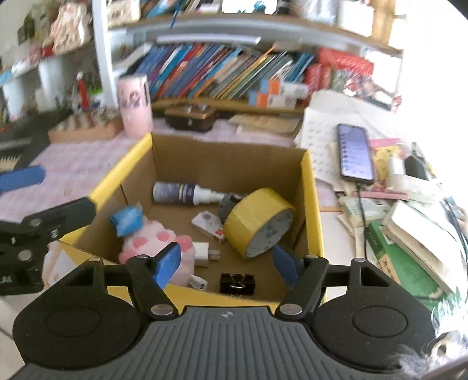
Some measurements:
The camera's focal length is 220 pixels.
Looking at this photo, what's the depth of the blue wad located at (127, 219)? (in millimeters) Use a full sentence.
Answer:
Seen from the camera, the blue wad located at (127, 219) lies at a depth of 226 mm.
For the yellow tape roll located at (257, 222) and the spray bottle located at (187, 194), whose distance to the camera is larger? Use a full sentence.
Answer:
Given the yellow tape roll located at (257, 222) and the spray bottle located at (187, 194), the farther one from the lens is the spray bottle.
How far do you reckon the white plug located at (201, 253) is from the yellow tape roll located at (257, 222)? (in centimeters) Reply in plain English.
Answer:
Straight-line distance, the white plug located at (201, 253) to the yellow tape roll located at (257, 222): 8.3 cm.
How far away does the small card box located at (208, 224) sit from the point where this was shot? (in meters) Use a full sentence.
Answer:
The small card box located at (208, 224) lies at roughly 0.309 m from the camera.
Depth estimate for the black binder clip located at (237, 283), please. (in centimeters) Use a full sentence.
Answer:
The depth of the black binder clip located at (237, 283) is 24.2 cm.
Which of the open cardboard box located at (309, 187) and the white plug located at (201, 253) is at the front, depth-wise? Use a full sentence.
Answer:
For the open cardboard box located at (309, 187) versus the white plug located at (201, 253), closer to the camera is the open cardboard box.
